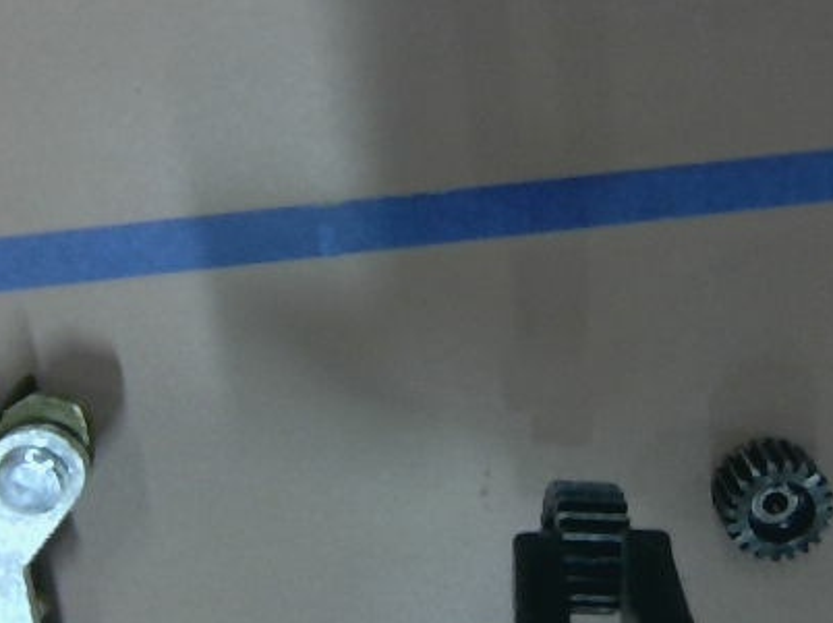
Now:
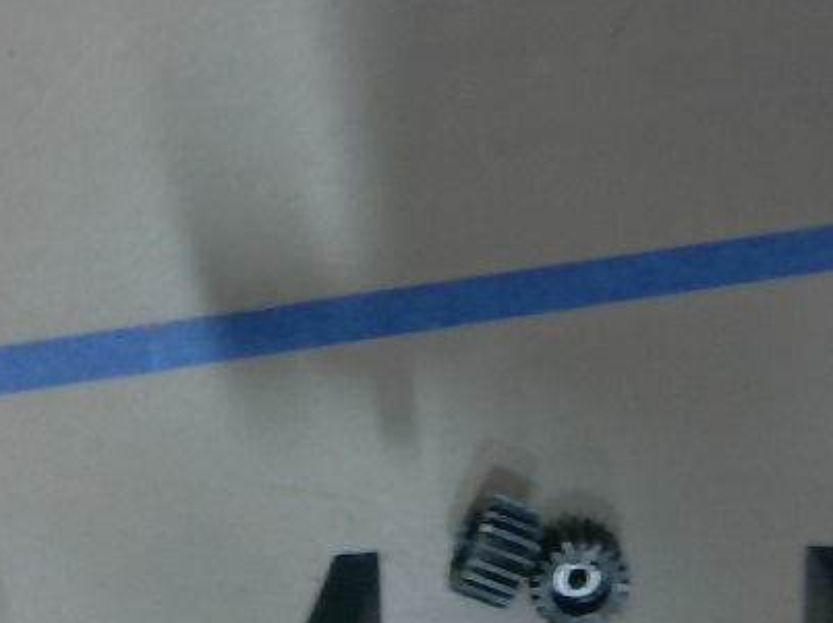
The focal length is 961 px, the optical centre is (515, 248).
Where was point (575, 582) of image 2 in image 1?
[773, 506]
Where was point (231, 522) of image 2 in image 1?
[395, 427]
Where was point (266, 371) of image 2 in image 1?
[445, 262]
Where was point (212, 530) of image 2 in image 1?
[374, 436]
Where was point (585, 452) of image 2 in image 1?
[784, 367]
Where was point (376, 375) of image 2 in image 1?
[564, 271]
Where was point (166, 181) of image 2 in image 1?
[349, 40]
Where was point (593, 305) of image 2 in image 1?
[809, 202]
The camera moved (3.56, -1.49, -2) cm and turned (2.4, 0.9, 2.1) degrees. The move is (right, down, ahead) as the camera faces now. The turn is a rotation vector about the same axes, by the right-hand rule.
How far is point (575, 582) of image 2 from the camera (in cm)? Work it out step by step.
In image 1: (773, 506)
Lens distortion: small
With the camera's turn undone = (773, 506) rotated by (-2.4, -0.9, -2.1) degrees = (770, 539)
Parallax in x = 770 - 575 = 195 px
Pixels from centre = 770 - 515 = 255 px
Depth = (focal length * move right - pixels from centre * move ahead) / parallax = (961 * 3.56 - 255 * (-2)) / 195 = (3421.16 - (-510)) / 195 = 3931.16 / 195 = 20.2 cm
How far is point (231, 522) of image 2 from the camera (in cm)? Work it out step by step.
In image 1: (395, 427)
Lens distortion: small
With the camera's turn undone = (395, 427) rotated by (-2.4, -0.9, -2.1) degrees = (386, 474)
Parallax in x = 386 - 231 = 155 px
Pixels from centre = 386 - 515 = -129 px
Depth = (focal length * move right - pixels from centre * move ahead) / parallax = (961 * 3.56 - (-129) * (-2)) / 155 = (3421.16 - 258) / 155 = 3163.16 / 155 = 20.4 cm
